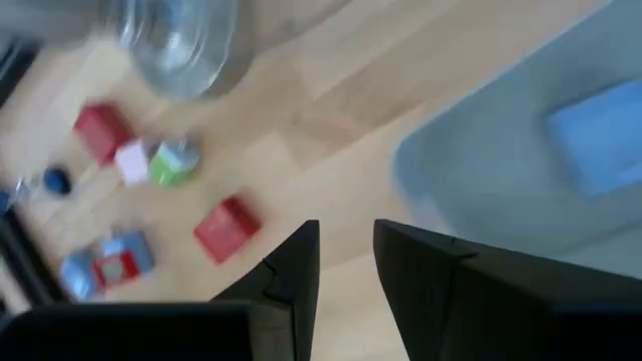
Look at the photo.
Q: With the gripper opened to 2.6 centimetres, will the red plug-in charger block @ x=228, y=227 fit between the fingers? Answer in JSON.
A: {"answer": false}
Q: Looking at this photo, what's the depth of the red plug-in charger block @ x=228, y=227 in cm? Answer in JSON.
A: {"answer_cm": 31.3}
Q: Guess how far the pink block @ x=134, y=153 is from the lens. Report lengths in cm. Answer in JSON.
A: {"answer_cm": 33.8}
